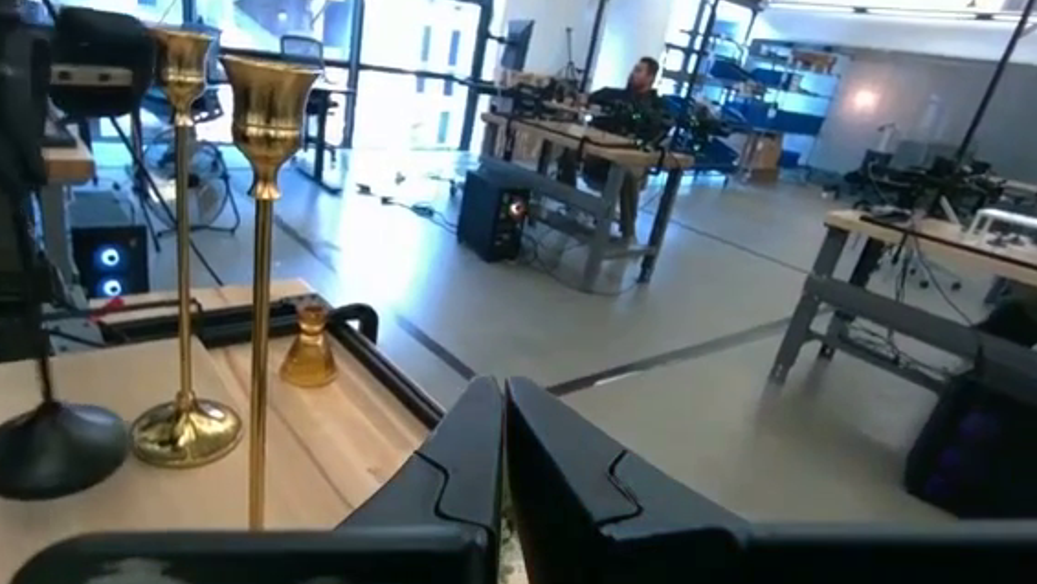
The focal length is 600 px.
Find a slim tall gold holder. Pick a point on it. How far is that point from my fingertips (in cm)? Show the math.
Where the fingertips would meet: pixel (516, 407), depth ≈ 10.9 cm
Slim tall gold holder: pixel (186, 432), depth ≈ 36.7 cm
Ahead = object depth − fingertip depth = 36.7 − 10.9 = 25.8 cm
Right of the fingertips ≈ -17.9 cm
Down from the fingertips ≈ 6.0 cm
Distance = √(ahead² + right² + down²) = √(25.8² + (-17.9)² + 6.0²) = 32.0 cm
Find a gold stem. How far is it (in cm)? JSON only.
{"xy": [259, 408], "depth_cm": 24.6}
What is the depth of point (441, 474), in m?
0.069
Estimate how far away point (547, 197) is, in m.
3.664
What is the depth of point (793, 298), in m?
3.987
